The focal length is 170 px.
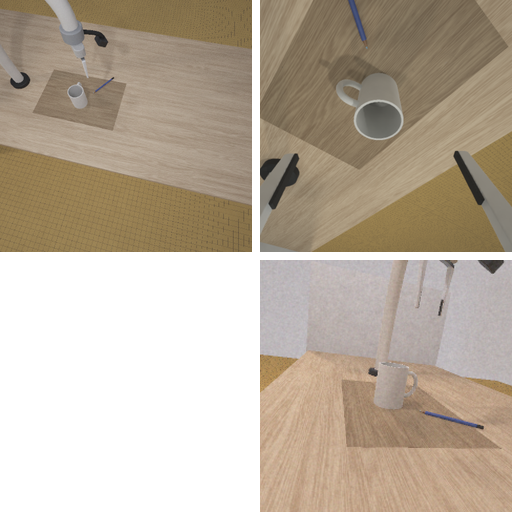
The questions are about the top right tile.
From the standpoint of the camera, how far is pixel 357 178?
0.471 meters

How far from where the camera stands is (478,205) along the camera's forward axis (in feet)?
6.196

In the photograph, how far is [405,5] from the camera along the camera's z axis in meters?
0.238

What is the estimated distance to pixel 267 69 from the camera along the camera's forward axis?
0.284m

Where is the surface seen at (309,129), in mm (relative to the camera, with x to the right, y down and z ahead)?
(-162, 7, 364)

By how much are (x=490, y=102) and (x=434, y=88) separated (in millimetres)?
114

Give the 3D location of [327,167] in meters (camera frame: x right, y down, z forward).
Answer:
(-0.150, 0.106, 0.441)

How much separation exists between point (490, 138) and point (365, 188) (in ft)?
1.122

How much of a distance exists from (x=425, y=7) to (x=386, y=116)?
0.560ft

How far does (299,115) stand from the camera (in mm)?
342

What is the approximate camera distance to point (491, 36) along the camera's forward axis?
267mm

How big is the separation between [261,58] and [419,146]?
0.347 m

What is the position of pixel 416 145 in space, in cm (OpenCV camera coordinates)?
(6.9, 4.4, 40.2)

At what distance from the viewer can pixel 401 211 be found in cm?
192.5

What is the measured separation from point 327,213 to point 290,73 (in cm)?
48.0

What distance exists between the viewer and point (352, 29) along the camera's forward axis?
25.2 cm

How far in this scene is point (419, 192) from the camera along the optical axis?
5.621 ft

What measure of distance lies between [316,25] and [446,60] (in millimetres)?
210
